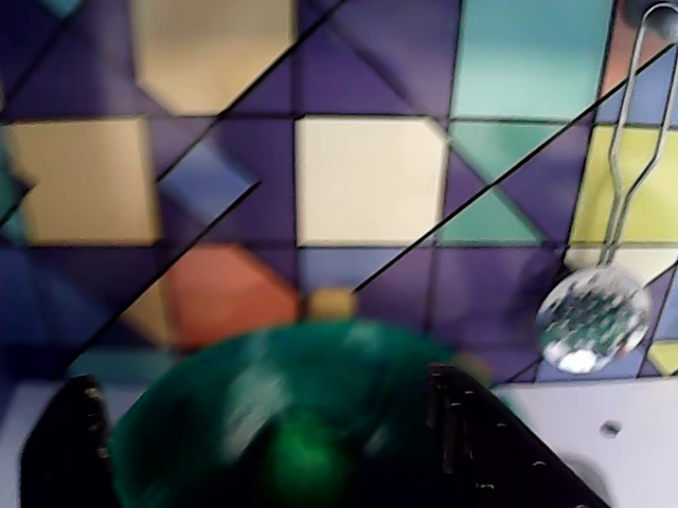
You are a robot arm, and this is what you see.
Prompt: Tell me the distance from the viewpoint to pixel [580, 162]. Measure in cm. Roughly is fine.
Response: about 25 centimetres

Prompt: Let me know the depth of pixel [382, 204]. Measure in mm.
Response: about 252 millimetres

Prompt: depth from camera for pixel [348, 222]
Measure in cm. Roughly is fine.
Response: about 25 centimetres

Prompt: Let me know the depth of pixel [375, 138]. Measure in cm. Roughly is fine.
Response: about 24 centimetres

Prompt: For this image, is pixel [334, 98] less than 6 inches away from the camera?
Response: no

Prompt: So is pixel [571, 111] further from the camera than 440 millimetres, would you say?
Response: no

